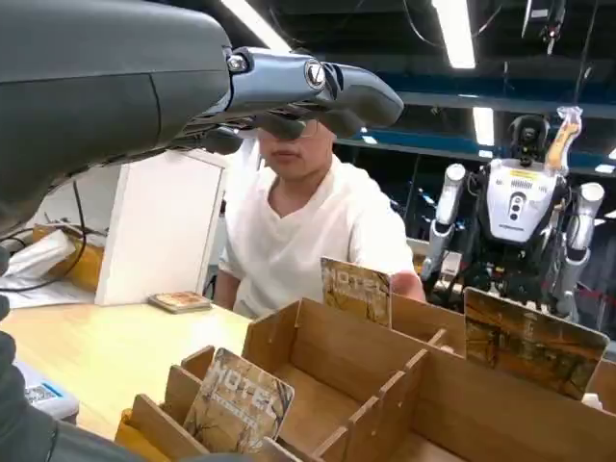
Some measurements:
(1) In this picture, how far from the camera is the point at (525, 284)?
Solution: 1.82 metres.
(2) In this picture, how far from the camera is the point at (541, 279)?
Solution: 1.82 metres.
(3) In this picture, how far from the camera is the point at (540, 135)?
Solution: 1.82 metres.
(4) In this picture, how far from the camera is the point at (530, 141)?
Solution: 1.82 metres.
